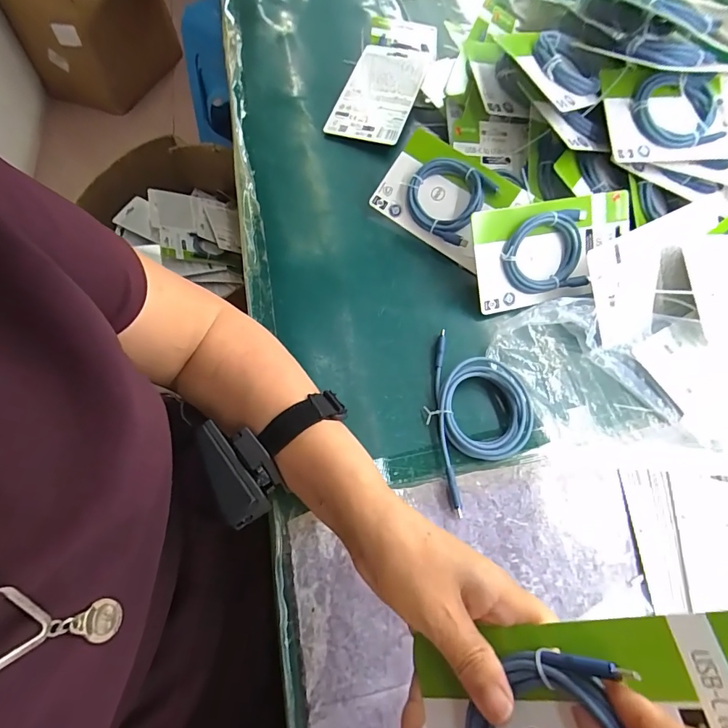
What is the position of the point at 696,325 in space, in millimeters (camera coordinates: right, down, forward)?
(293, -34, 359)

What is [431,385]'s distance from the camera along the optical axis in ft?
1.259

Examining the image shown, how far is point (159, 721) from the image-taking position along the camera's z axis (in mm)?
292

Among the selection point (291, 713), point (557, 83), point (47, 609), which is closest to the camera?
point (47, 609)

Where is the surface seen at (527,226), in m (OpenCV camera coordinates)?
(0.159, -0.134, 0.396)

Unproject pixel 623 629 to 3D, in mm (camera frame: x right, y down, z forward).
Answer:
(123, 125, 193)

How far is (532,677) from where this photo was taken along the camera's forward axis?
0.197 metres

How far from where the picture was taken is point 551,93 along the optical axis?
0.389 meters

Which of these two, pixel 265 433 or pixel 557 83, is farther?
pixel 557 83

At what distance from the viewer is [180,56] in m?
1.699

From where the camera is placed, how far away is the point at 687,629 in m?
0.180

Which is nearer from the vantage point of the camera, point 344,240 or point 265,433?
point 265,433

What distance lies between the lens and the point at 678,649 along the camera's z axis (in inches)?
7.07

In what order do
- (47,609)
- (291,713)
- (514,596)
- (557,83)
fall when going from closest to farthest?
(47,609)
(514,596)
(291,713)
(557,83)

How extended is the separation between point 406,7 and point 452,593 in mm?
972

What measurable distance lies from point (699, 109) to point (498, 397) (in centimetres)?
37.6

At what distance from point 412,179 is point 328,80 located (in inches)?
13.59

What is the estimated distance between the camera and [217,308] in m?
0.322

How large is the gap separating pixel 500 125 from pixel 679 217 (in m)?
0.217

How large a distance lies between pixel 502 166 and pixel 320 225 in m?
0.220

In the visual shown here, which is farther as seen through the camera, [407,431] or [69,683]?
[407,431]

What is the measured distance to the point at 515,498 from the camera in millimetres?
335

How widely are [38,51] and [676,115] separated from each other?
203.6 centimetres
